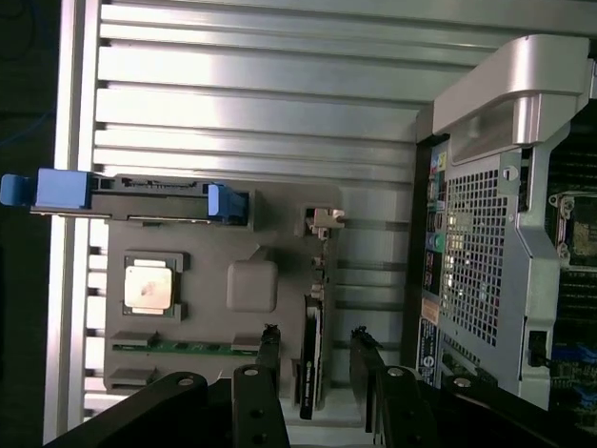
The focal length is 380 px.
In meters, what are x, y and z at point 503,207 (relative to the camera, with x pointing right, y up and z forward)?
(0.125, 0.010, 0.228)

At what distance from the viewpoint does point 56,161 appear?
35.9cm

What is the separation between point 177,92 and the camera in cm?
36.2

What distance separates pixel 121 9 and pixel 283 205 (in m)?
0.246

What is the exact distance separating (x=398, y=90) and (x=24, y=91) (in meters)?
1.305

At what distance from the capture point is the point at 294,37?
36.3cm

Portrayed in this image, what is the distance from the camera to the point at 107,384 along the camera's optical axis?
1.094 feet

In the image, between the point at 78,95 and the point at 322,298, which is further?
the point at 78,95

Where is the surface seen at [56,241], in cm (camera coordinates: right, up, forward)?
(-23.4, -1.7, 35.9)

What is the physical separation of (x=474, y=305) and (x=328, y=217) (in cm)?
11.8

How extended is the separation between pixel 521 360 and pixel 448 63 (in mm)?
286

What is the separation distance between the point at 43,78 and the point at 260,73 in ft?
3.857

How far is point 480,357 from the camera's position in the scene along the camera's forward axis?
243mm

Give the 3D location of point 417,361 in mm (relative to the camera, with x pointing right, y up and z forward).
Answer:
(113, -131, 353)

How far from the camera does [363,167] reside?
0.366m

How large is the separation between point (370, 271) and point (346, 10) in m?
0.255

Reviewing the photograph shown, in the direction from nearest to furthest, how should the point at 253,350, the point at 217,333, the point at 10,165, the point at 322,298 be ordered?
1. the point at 322,298
2. the point at 253,350
3. the point at 217,333
4. the point at 10,165

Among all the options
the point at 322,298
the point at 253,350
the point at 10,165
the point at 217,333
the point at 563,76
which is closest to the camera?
the point at 563,76

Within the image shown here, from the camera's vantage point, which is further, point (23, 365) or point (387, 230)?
point (23, 365)

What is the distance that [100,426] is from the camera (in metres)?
0.077

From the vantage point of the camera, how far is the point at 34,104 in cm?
118.6

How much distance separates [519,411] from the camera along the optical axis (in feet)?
0.279

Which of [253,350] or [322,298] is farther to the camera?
[253,350]
